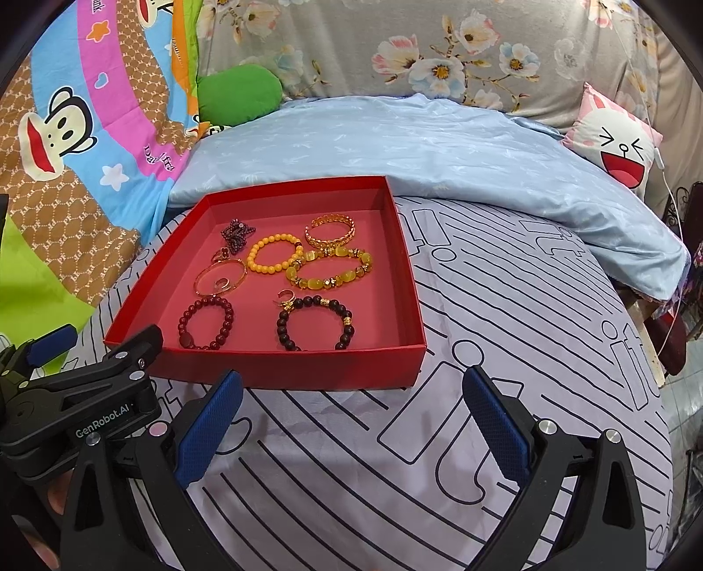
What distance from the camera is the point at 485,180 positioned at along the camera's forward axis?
33.7 centimetres

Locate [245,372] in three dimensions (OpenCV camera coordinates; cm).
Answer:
(-6.7, 4.8, 15.6)

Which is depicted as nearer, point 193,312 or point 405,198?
point 193,312

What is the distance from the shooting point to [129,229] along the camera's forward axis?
0.32 m

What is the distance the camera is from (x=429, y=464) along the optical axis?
0.449ft

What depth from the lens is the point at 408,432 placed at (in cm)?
15.2

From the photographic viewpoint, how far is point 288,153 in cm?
42.3

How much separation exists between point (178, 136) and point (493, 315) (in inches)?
28.29

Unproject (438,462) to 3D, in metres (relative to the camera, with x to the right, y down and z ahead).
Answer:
(0.052, 0.101, 0.137)

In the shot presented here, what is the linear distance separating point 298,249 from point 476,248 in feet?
0.62

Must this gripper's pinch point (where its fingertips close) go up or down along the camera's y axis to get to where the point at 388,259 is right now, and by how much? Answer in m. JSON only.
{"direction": "up", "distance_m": 0.072}

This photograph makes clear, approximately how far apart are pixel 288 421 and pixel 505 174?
1.474 feet

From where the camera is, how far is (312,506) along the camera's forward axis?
0.12 metres

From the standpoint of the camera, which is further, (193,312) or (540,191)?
(540,191)

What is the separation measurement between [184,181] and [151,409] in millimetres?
453

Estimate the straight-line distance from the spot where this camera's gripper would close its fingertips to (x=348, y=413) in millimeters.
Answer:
52

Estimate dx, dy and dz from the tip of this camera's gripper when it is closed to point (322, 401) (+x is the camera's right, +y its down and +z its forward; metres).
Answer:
(-0.021, 0.033, 0.041)

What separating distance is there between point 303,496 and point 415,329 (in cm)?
12.2

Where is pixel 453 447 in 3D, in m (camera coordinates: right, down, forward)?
(0.062, 0.094, 0.142)

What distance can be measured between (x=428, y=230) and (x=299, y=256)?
146mm

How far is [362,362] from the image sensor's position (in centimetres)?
14.4

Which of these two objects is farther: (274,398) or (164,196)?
(164,196)

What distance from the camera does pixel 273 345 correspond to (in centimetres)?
20.1

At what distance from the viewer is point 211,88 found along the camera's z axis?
648 millimetres

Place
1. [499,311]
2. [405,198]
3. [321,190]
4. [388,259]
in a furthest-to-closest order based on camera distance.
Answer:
[405,198], [321,190], [388,259], [499,311]

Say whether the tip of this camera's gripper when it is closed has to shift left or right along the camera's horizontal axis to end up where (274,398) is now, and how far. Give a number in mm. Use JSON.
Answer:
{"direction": "left", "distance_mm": 55}

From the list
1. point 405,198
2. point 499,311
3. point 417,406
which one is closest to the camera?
point 417,406
